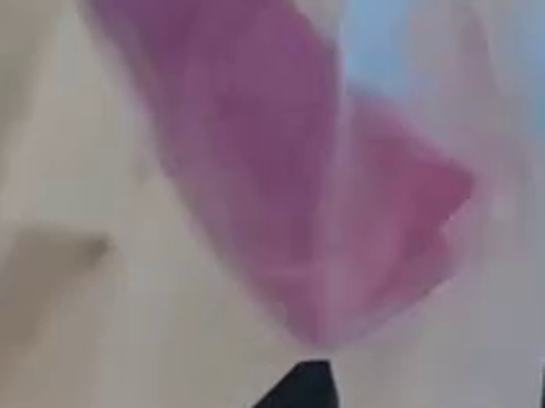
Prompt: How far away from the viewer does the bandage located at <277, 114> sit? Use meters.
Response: 0.278 meters or so.

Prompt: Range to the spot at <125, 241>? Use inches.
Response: The camera is 10.1 inches from the spot at <125, 241>.

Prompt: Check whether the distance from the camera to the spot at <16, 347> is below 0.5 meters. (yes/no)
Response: Yes.

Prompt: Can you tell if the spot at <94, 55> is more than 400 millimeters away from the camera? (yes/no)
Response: No.

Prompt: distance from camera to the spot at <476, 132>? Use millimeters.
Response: Roughly 275 millimeters from the viewpoint.

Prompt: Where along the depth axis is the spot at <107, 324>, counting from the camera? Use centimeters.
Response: Roughly 24.5 centimeters from the viewpoint.

